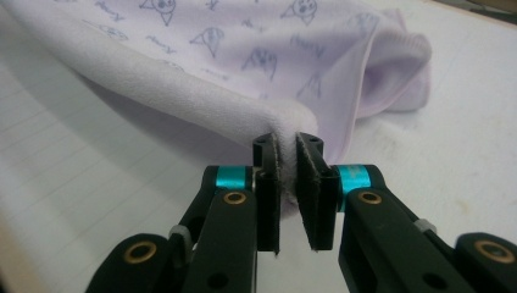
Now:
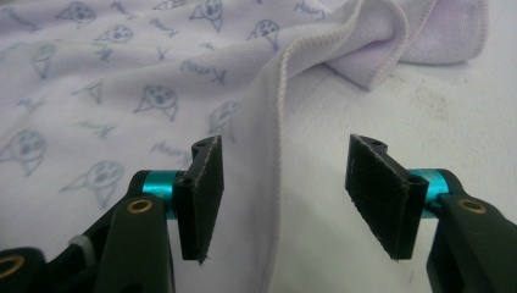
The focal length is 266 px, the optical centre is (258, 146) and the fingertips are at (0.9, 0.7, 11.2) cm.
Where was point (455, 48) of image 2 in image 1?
[406, 98]
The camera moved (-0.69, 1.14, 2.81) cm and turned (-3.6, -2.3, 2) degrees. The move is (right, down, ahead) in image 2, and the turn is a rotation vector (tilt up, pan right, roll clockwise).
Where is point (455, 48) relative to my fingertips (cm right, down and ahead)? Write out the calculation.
In image 1: (406, 98)
Lens distortion: small
Corrected for the turn = (406, 98) rotated by (3.6, 2.3, -2) degrees = (420, 74)
Parallax in x = 420 - 455 = -35 px
Pixels from centre = 420 - 258 = 162 px
Depth = (focal length × move right - pixels from centre × move ahead) / parallax = (266 × (-0.69) - 162 × 2.81) / (-35) = (-183.54 - 455.22) / (-35) = -638.76 / (-35) = 18.3 cm
Right of the camera ≈ 13.7 cm
Down from the camera ≈ -6.8 cm
Offset = (right, down, depth) - fingertips = (13.7, -6.8, 18.3) - (0.9, 0.7, 11.2) = (12.8, -7.5, 7.1) cm
Between the fingers? no
